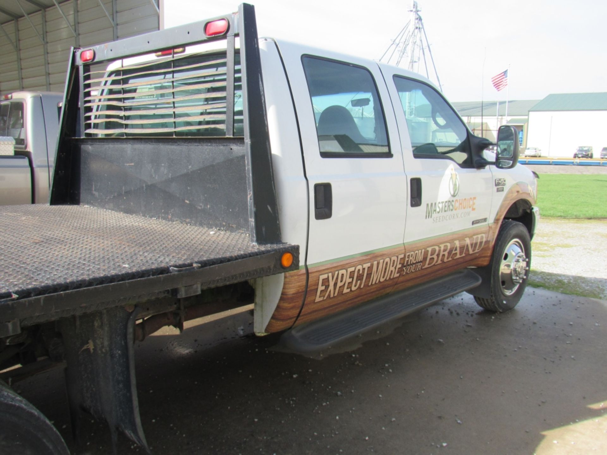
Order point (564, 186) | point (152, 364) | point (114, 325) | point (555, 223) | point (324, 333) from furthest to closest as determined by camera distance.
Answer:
1. point (564, 186)
2. point (555, 223)
3. point (152, 364)
4. point (324, 333)
5. point (114, 325)

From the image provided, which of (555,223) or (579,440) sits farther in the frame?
(555,223)

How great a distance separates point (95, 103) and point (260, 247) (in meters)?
1.99

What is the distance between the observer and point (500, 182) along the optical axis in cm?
467

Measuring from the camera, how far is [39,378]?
11.8ft

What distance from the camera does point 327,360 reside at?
3.98m

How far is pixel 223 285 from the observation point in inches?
97.4

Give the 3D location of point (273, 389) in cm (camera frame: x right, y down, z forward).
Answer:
(-21, 112, 353)

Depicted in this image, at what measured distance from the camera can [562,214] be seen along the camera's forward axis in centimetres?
1163

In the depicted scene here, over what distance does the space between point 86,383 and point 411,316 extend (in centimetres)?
350

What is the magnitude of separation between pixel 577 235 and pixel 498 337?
226 inches

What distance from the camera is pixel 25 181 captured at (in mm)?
5723

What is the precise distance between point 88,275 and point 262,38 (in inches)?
65.1

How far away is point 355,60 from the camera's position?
346 centimetres

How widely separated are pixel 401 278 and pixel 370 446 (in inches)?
49.2

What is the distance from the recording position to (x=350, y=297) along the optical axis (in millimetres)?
3305

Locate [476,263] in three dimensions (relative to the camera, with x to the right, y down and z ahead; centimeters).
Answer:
(157, 33, 464)

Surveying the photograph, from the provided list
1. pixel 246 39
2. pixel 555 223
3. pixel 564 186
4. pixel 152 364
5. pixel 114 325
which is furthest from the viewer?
pixel 564 186

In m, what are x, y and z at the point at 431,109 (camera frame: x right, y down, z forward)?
(1.04, -0.95, 4.13)

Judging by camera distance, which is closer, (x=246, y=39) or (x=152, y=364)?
(x=246, y=39)

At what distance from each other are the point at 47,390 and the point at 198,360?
1047 millimetres

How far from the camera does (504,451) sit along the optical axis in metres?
2.88

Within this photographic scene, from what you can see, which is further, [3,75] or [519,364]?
[3,75]
